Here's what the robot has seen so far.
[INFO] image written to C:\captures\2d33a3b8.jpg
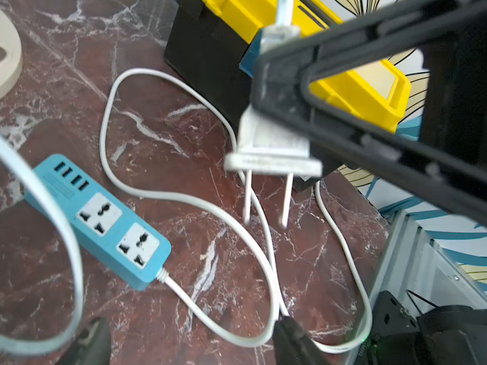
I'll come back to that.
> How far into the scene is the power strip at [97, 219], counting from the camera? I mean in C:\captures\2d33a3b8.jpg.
~26.2 cm
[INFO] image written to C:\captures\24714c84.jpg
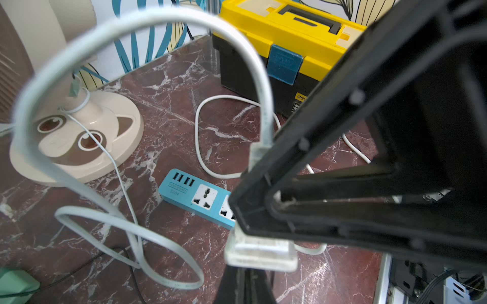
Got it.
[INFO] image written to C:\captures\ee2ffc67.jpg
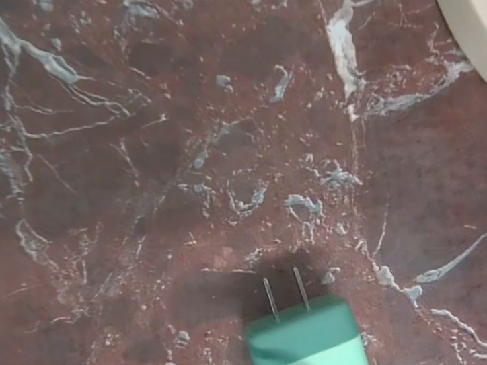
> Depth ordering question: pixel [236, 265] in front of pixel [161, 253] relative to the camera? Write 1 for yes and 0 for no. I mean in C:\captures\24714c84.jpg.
1
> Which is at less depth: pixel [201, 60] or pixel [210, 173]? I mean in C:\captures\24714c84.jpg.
pixel [210, 173]
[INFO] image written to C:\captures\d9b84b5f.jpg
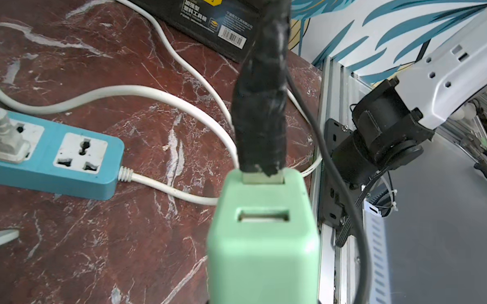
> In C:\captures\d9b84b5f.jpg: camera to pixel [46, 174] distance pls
~23.4 cm
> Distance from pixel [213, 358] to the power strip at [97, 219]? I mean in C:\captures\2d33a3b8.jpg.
~17.9 cm
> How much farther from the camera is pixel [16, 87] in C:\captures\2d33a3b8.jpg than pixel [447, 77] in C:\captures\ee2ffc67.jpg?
9.6 cm
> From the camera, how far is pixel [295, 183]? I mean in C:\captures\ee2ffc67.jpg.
~20.0 cm
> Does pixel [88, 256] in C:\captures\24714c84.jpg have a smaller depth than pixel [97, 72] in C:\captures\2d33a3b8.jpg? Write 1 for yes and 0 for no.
1
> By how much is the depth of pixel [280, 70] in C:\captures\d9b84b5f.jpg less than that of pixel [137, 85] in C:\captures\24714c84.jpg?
39.2 cm
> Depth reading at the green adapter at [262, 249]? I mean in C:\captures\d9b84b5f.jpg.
~5.7 cm
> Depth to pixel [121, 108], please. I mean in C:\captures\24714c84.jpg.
~38.2 cm
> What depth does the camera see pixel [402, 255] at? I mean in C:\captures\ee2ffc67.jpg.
~19.8 cm
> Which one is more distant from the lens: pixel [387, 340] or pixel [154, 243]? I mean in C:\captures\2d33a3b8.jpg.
pixel [387, 340]
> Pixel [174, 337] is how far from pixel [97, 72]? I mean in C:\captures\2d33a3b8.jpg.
~35.2 cm
